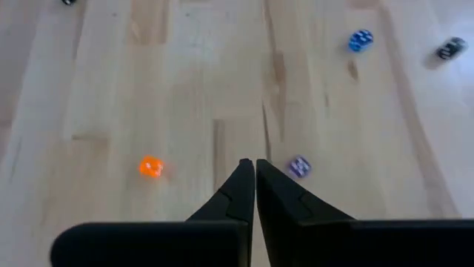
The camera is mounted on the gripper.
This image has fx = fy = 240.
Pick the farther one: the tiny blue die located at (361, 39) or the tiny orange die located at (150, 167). The tiny blue die is the more distant one.
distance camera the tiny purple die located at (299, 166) I'd estimate 19.1 centimeters.
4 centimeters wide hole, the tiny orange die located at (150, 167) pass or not yes
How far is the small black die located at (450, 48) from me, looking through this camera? Roughly 20.8 centimeters from the viewpoint.
